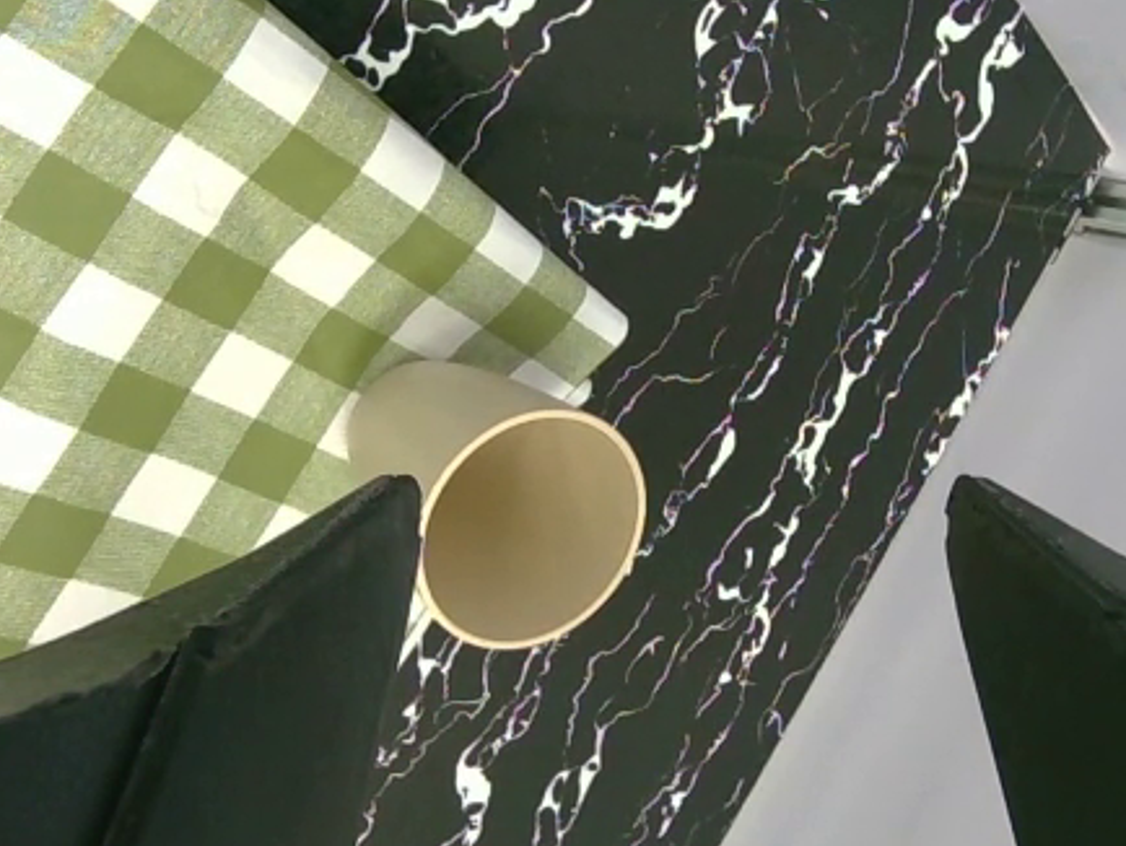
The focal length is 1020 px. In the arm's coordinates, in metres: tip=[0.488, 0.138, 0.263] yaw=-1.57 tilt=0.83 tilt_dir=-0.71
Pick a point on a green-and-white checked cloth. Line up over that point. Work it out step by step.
Green-and-white checked cloth: at (146, 234)
Where the gripper would land: (263, 264)
Gap right in the image ≈ -0.034 m
Gap up in the image ≈ 0.013 m
Image right, in the arm's axes = (cos(yaw), sin(yaw)) = (cos(-1.57), sin(-1.57)) = (0.001, -1.000)
Image up, in the arm's axes = (-sin(yaw), cos(yaw)) = (1.000, 0.001)
Move = gap right × image right + gap up × image up = -0.034 × (0.001, -1.000) + 0.013 × (1.000, 0.001) = (0.013, 0.034) m
Target = tip + move = (0.488, 0.138) + (0.013, 0.034) = (0.501, 0.172) m
Distance to move = √(0.013² + 0.034²) = 0.036 m
Lined up to begin with (within 0.02 m)? 0.036 ≥ 0.02, so no
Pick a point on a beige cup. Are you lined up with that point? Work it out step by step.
Beige cup: at (533, 486)
Where the gripper would land: (263, 264)
Gap right in the image ≈ 0.071 m
Gap up in the image ≈ -0.081 m
Image right, in the arm's axes = (cos(yaw), sin(yaw)) = (cos(-1.57), sin(-1.57)) = (0.001, -1.000)
Image up, in the arm's axes = (-sin(yaw), cos(yaw)) = (1.000, 0.001)
Move = gap right × image right + gap up × image up = 0.071 × (0.001, -1.000) + (-0.081) × (1.000, 0.001) = (-0.081, -0.071) m
Target = tip + move = (0.488, 0.138) + (-0.081, -0.071) = (0.407, 0.067) m
Distance to move = √((-0.081)² + (-0.071)²) = 0.108 m
Lined up (within 0.02 m)? 0.108 ≥ 0.02, so no
